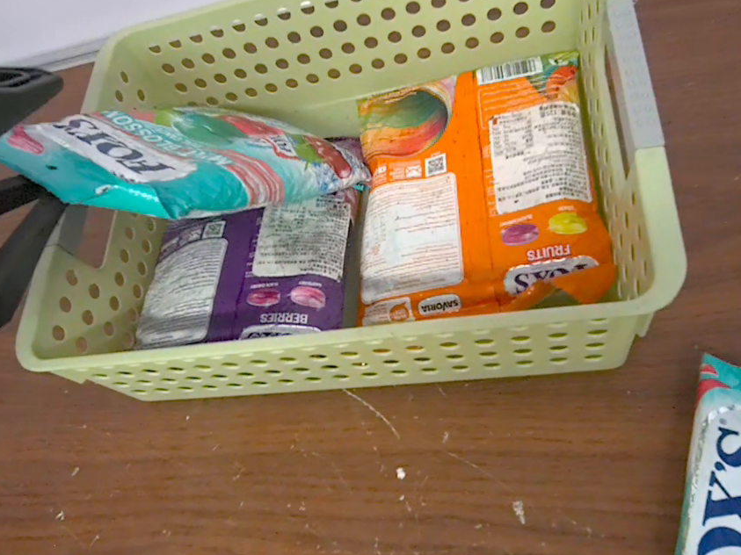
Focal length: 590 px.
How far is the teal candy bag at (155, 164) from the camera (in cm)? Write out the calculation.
Actual span ≈ 19.2 cm
Endpoints: (14, 170), (356, 156)
Apparent span = √((356 − 14)² + (170 − 156)²) = 342 px
Distance from the camera = focal length × actual span ÷ apparent span = 590 × 19.2 ÷ 342 = 33.1 cm
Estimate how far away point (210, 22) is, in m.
0.361
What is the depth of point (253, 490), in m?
0.318
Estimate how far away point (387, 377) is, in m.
0.297
